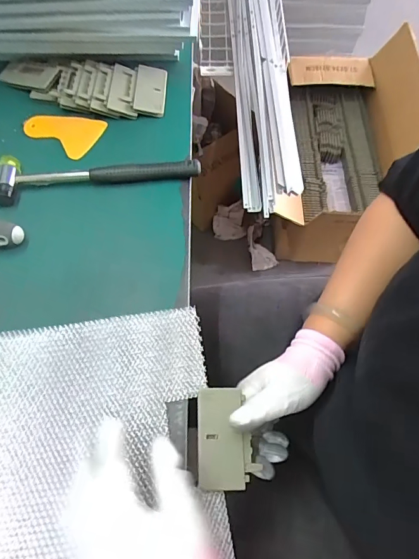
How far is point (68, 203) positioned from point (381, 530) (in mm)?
427

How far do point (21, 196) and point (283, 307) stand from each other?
0.370 m

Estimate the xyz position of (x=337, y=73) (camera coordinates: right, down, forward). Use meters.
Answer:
(0.363, -0.587, 1.110)

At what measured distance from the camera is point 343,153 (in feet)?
3.628

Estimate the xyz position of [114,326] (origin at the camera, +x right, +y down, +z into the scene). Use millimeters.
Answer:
(-95, 47, 389)

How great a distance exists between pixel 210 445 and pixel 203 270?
903 mm

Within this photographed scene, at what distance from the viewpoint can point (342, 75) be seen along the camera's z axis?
1.112m

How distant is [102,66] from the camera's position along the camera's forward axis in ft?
1.768

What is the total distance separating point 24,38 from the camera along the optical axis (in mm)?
490

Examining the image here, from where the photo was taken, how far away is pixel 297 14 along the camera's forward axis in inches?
57.21

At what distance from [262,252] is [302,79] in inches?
19.70

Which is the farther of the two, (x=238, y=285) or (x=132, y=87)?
(x=238, y=285)

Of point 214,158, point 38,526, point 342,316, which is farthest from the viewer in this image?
point 214,158

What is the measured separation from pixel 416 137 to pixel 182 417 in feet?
3.343

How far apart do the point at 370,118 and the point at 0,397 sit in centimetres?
110.4

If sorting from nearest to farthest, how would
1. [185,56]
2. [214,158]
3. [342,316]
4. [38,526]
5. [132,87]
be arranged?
[38,526] < [342,316] < [132,87] < [185,56] < [214,158]

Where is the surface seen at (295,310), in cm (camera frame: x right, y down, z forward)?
(12.1, 4.4, 54.4)

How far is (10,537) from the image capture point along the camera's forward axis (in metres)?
0.317

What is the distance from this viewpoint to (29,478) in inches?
13.24

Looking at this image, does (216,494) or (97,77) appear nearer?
(216,494)

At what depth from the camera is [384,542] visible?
21.3 cm

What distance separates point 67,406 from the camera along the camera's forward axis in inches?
14.28

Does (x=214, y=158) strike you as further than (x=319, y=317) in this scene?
Yes
